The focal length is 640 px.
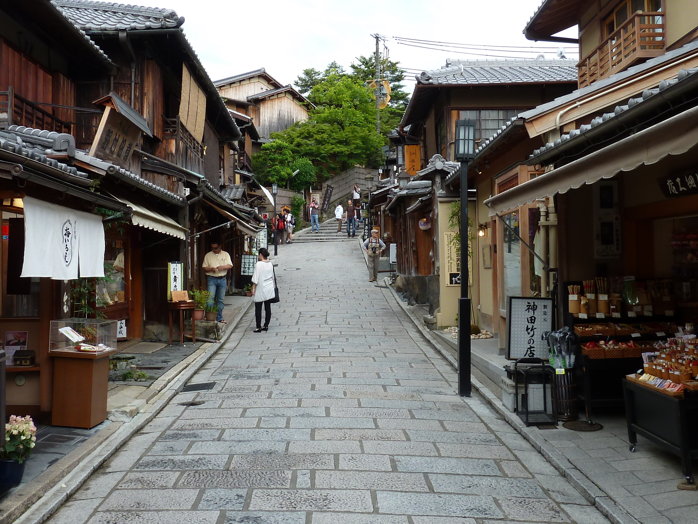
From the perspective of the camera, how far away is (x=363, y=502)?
619 centimetres

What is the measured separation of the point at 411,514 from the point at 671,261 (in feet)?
19.8

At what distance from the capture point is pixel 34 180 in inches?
248

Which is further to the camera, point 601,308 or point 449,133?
point 449,133

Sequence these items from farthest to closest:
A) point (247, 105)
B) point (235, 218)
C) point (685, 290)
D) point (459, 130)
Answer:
point (247, 105)
point (235, 218)
point (459, 130)
point (685, 290)

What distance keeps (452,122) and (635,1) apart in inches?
334

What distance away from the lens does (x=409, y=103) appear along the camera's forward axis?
25811 mm

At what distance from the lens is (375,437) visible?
833 cm

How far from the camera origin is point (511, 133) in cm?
1190

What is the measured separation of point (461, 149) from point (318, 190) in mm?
41682

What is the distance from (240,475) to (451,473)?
2309mm

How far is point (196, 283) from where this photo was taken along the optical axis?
2094 centimetres

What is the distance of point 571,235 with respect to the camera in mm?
10078

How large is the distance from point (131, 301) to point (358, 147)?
1398 inches

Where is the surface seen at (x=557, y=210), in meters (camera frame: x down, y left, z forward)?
(-0.78, -3.15, 9.86)

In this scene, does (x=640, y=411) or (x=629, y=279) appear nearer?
(x=640, y=411)

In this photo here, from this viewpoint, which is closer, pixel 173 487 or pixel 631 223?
pixel 173 487

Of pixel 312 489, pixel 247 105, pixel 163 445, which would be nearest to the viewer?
pixel 312 489

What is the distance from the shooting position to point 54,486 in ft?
21.4

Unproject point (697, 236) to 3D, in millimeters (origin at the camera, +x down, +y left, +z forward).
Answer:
(-353, -4691, 8902)

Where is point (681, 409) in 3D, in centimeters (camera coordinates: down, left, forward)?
(144, -325, 651)

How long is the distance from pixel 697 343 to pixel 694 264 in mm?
1740

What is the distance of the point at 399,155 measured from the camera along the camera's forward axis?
1370 inches
